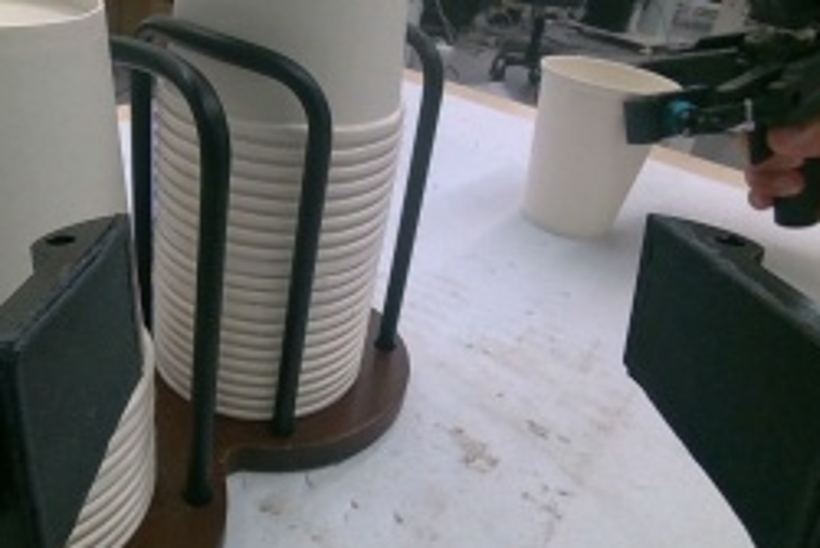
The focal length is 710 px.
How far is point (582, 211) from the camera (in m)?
0.41
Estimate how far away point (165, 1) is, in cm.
251.2
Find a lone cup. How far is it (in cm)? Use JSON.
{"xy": [595, 139], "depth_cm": 38.3}
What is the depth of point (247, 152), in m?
0.19
